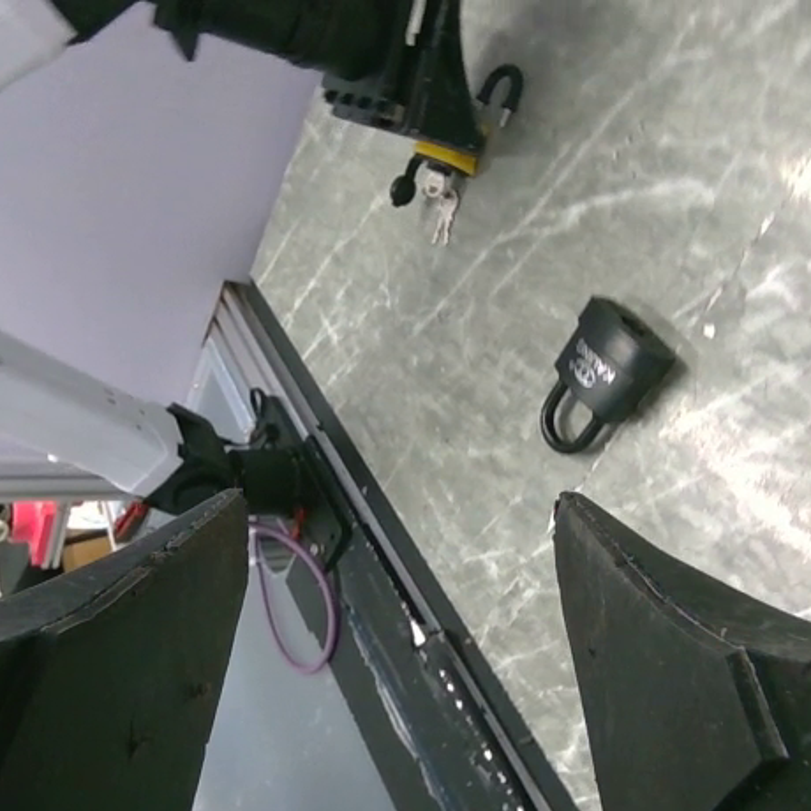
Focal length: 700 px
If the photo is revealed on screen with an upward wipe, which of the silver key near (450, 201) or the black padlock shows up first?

the black padlock

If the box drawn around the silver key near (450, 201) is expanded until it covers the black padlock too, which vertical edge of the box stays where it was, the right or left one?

left

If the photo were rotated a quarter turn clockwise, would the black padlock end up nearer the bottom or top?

bottom

